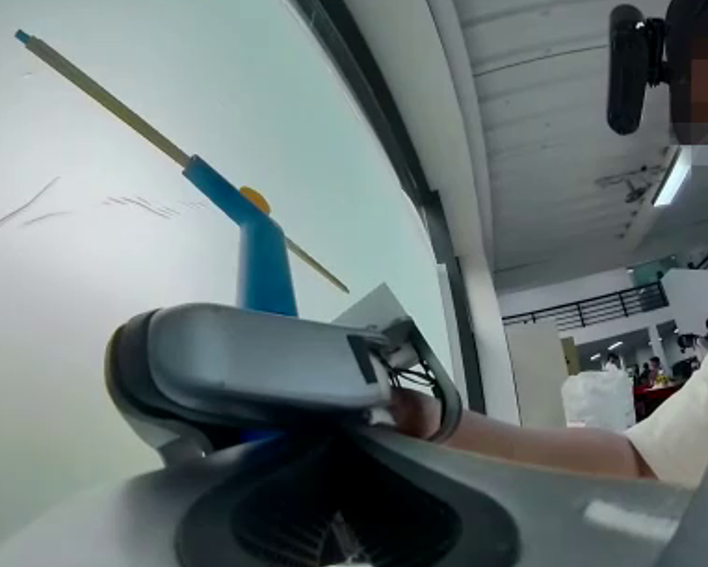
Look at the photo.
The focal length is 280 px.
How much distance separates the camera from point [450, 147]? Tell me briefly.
1.47 m.
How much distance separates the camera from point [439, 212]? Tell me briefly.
1.72 m.
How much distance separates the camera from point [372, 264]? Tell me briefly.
0.53 m.
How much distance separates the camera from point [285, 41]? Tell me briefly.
0.42 m.
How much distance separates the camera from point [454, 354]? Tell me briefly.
1.33 m.
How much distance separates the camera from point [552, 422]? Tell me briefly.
1.72 m.
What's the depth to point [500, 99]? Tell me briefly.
About 1.44 m from the camera.
